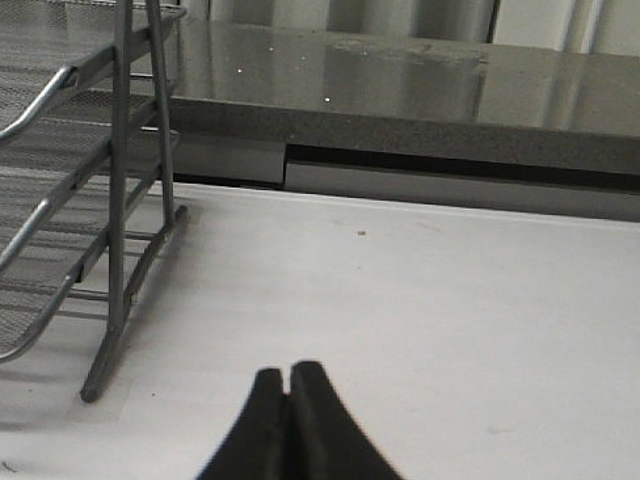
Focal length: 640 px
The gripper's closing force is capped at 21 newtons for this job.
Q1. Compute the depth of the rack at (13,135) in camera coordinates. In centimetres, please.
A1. Around 30.3 cm.

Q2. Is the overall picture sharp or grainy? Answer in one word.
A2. Grainy

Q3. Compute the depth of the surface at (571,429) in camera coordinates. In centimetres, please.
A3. I'd estimate 40.4 cm.

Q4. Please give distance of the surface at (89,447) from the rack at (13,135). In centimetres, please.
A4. Estimated: 16.9 cm.

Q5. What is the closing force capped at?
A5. 21 newtons

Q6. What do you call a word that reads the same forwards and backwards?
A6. A word that reads the same both ways is called a palindrome.

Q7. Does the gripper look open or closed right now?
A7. It looks almost closed

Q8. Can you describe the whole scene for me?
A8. A mostly bare white surface fills the middle of the view, with a dark gripper tip poking in from the bottom. A grey metal rack with mesh shelves stands on the left. Behind the white surface is a shiny, dark speckled slab that looks like a countertop.

